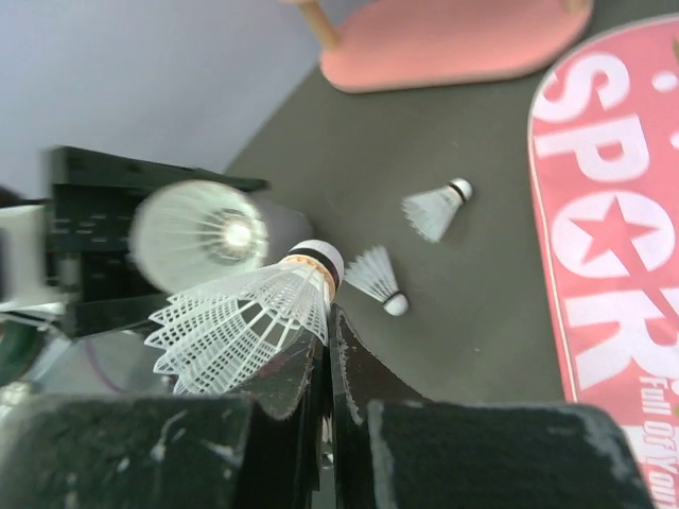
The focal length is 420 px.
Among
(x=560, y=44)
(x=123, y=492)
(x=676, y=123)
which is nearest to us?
(x=123, y=492)

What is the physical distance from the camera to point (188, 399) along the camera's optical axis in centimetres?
3.4

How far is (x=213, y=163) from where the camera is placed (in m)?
0.821

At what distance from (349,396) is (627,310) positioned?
39.6cm

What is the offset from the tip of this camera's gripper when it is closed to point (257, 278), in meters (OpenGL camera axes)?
(-0.026, 0.013, -0.001)

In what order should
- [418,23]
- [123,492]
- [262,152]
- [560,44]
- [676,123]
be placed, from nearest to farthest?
[123,492], [676,123], [560,44], [418,23], [262,152]

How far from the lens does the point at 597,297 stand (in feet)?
1.276

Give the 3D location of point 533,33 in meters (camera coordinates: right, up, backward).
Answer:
(0.245, 0.284, -0.520)

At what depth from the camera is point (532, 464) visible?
0.031 meters

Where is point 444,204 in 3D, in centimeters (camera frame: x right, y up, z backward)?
(12.2, 6.3, -48.3)

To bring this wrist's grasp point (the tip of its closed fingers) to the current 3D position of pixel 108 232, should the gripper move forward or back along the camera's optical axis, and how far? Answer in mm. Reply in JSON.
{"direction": "forward", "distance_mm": 112}

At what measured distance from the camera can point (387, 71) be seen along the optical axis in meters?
0.618

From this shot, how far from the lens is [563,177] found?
0.442 m

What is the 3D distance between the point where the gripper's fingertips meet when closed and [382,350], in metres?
0.357

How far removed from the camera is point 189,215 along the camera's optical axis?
0.222m

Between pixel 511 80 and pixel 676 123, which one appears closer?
pixel 676 123

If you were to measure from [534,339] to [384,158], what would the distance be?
1.036 feet

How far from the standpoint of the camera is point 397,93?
0.627 m

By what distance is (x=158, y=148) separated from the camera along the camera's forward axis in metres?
0.734

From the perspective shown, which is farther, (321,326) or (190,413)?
(321,326)

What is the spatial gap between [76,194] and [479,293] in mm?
387

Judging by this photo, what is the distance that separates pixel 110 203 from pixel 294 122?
1.640ft

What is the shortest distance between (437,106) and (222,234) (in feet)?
1.482

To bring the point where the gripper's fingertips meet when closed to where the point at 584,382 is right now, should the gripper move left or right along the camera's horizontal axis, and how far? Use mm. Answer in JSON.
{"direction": "right", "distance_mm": 226}

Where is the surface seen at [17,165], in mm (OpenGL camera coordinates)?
(-484, 138, -617)

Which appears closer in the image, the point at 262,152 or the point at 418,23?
the point at 418,23

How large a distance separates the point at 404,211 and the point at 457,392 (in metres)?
0.234
